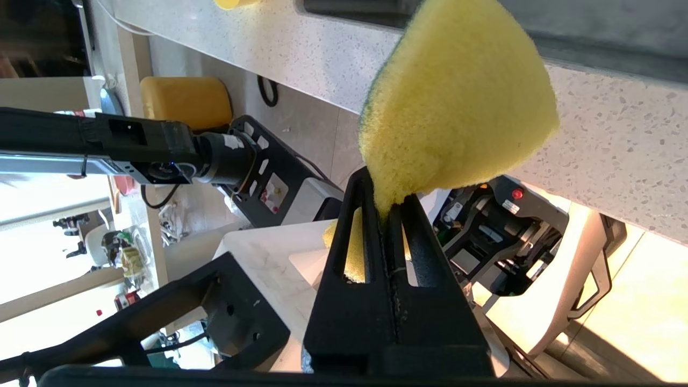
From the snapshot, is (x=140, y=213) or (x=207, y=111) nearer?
(x=140, y=213)

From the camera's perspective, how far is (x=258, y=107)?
214.2cm

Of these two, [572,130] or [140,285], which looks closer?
[572,130]

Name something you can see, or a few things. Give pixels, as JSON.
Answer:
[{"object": "sponge", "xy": [456, 102]}]

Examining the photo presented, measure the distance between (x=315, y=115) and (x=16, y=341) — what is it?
3.366 meters

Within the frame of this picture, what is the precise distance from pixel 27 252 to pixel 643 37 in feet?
15.333

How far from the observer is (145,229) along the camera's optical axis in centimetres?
135.9

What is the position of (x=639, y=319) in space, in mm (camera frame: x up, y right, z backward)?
(-374, 875, -1019)

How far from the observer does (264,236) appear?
1.100 feet

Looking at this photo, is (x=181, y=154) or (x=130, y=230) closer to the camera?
(x=181, y=154)

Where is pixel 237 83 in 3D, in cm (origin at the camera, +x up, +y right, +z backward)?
(72.6, -70.5, -225.3)

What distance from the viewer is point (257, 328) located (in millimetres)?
253

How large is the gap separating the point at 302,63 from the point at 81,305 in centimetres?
403.0

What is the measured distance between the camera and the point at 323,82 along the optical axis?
0.451 metres

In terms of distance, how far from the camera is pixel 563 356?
118.1 centimetres

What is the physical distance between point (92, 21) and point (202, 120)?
1.037 meters

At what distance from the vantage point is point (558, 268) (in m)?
0.899

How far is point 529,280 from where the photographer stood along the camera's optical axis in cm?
100.9
